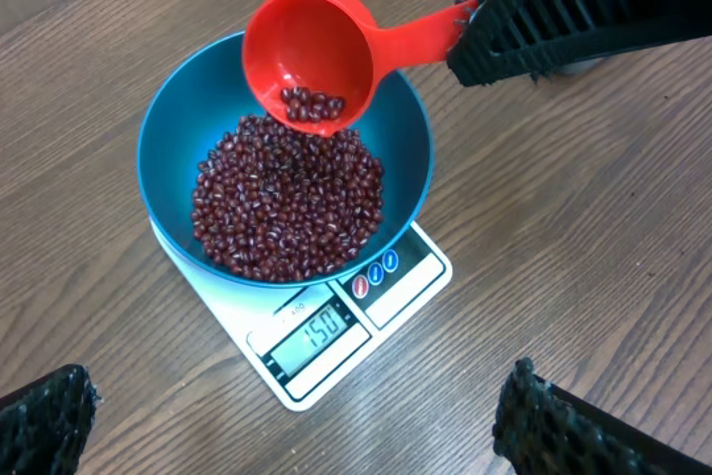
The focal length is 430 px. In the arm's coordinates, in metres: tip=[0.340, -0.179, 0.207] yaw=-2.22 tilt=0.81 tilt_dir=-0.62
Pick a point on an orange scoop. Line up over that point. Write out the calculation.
Orange scoop: pixel (317, 46)
Going straight down, the gripper lands at: (308, 394)
Gap right in the picture ≈ 0.004 m
Gap up in the picture ≈ 0.146 m
Picture right, in the arm's axes = (cos(yaw), sin(yaw)) = (cos(-2.22), sin(-2.22)) = (-0.605, -0.797)
Picture up, in the arm's axes = (-sin(yaw), cos(yaw)) = (0.797, -0.605)
Move = gap right × picture right + gap up × picture up = 0.004 × (-0.605, -0.797) + 0.146 × (0.797, -0.605) = (0.114, -0.092) m
New position = tip + move = (0.340, -0.179) + (0.114, -0.092) = (0.454, -0.271) m
Length of the move = √(0.114² + (-0.092)²) = 0.146 m
Lined up before moving (within 0.02 m)? 0.146 ≥ 0.02, so no
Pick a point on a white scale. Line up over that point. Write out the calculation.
White scale: pixel (307, 330)
Going straight down, the gripper lands at: (308, 394)
Gap right in the picture ≈ -0.001 m
Gap up in the picture ≈ 0.042 m
Picture right, in the arm's axes = (cos(yaw), sin(yaw)) = (cos(-2.22), sin(-2.22)) = (-0.605, -0.797)
Picture up, in the arm's axes = (-sin(yaw), cos(yaw)) = (0.797, -0.605)
Move = gap right × picture right + gap up × picture up = -0.001 × (-0.605, -0.797) + 0.042 × (0.797, -0.605) = (0.034, -0.025) m
New position = tip + move = (0.340, -0.179) + (0.034, -0.025) = (0.374, -0.204) m
Length of the move = √(0.034² + (-0.025)²) = 0.042 m
Lined up before moving (within 0.02 m)? 0.042 ≥ 0.02, so no
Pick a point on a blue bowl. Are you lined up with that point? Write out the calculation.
Blue bowl: pixel (202, 100)
Going straight down, the gripper lands at: (308, 394)
Gap right in the picture ≈ -0.072 m
Gap up in the picture ≈ 0.186 m
Picture right, in the arm's axes = (cos(yaw), sin(yaw)) = (cos(-2.22), sin(-2.22)) = (-0.605, -0.797)
Picture up, in the arm's axes = (-sin(yaw), cos(yaw)) = (0.797, -0.605)
Move = gap right × picture right + gap up × picture up = -0.072 × (-0.605, -0.797) + 0.186 × (0.797, -0.605) = (0.192, -0.055) m
New position = tip + move = (0.340, -0.179) + (0.192, -0.055) = (0.532, -0.234) m
Length of the move = √(0.192² + (-0.055)²) = 0.200 m
Lined up (within 0.02 m)? 0.200 ≥ 0.02, so no
